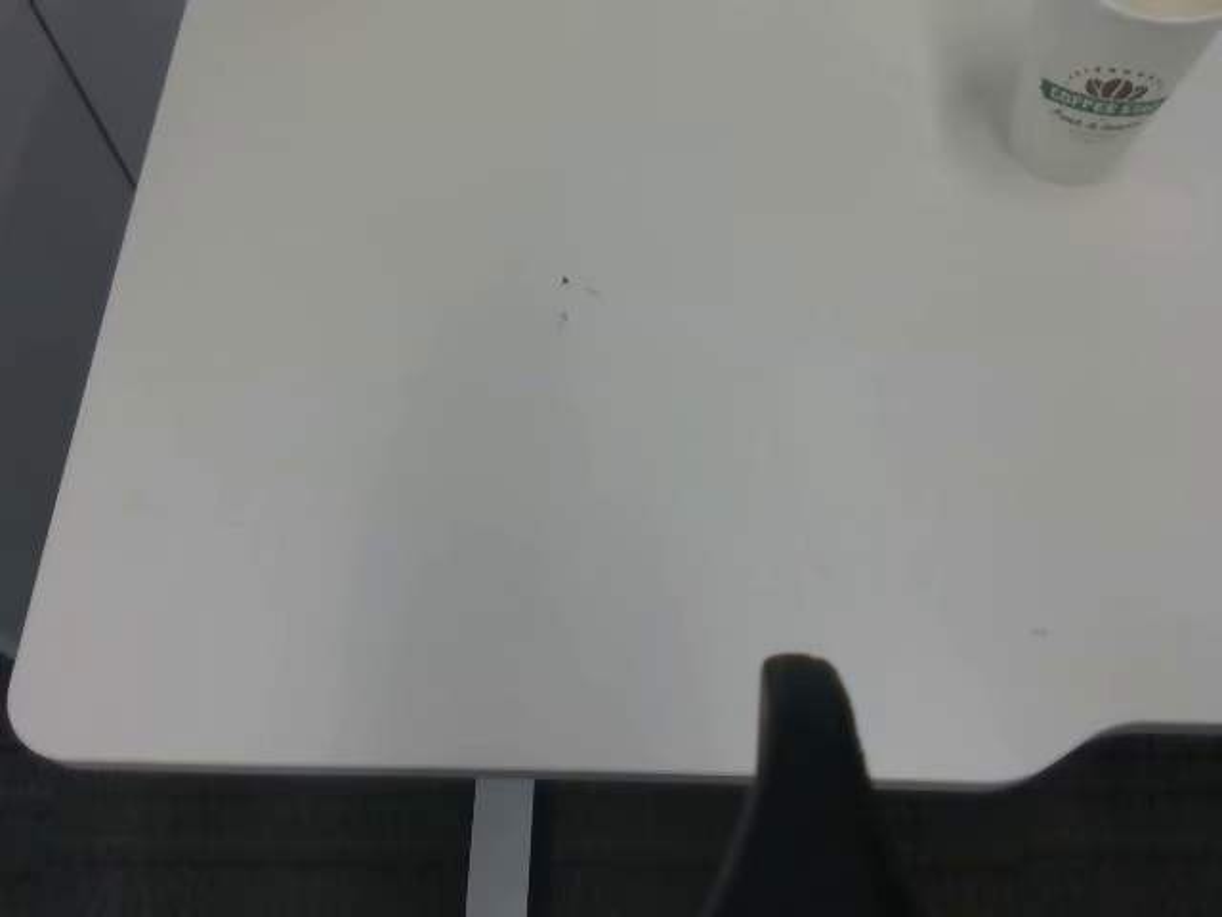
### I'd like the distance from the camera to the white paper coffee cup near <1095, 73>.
52.3cm, roughly.

